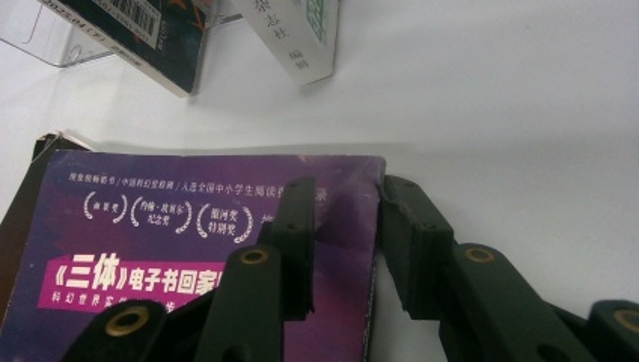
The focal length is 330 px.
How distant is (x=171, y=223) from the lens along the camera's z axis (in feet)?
0.475

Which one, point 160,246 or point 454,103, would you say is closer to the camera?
point 454,103

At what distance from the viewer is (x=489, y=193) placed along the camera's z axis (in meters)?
0.104

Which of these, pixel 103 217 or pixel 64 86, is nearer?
pixel 103 217

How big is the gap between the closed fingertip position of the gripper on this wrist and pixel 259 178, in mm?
33

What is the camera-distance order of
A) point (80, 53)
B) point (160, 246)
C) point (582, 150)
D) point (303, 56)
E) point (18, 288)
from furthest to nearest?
point (80, 53)
point (18, 288)
point (160, 246)
point (303, 56)
point (582, 150)

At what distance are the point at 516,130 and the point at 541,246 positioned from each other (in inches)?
1.46

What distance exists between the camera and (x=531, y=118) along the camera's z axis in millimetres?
104

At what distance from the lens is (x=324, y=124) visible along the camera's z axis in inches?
5.36

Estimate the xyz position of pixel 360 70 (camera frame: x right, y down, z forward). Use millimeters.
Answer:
(17, -46, 136)

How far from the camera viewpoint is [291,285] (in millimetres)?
75

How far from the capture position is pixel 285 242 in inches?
2.87

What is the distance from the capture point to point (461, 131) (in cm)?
11.2

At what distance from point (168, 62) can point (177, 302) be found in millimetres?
109

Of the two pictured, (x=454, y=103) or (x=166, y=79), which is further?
(x=166, y=79)

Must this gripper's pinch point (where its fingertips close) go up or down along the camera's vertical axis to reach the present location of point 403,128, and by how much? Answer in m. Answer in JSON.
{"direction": "up", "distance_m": 0.026}

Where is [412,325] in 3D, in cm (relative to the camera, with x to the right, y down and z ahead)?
(2.9, 4.5, 10.3)

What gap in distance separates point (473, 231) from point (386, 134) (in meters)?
0.046

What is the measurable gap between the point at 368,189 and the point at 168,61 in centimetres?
12.1

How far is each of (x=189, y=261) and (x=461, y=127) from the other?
11.4cm

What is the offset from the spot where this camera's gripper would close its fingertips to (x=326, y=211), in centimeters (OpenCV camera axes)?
(-0.7, 0.3, -1.4)

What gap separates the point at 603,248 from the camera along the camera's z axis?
89 mm

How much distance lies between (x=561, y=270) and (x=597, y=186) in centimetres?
2.6

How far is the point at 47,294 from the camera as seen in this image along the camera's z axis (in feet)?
0.524

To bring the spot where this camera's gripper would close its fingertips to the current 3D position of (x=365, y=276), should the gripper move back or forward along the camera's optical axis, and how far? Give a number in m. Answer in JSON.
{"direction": "back", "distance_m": 0.023}

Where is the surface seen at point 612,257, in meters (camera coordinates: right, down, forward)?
(0.079, 0.020, 0.087)

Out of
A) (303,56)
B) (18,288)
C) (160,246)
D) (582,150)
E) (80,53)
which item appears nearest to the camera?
(582,150)
